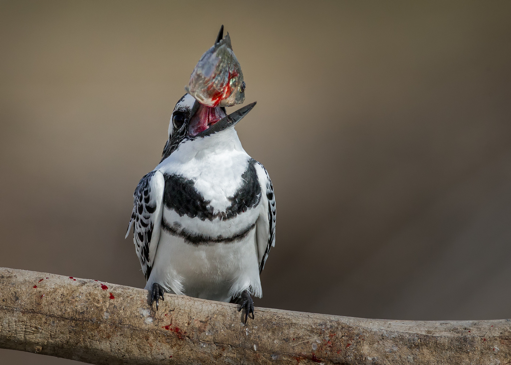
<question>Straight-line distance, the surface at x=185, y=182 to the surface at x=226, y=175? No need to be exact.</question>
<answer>3 centimetres</answer>
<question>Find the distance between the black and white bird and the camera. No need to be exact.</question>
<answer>43 centimetres</answer>
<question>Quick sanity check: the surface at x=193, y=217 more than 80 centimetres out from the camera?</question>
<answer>no</answer>
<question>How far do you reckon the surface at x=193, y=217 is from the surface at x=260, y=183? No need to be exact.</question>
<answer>6 centimetres</answer>
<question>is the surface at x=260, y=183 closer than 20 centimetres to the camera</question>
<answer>no</answer>
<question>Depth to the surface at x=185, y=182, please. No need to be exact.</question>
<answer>43 centimetres</answer>
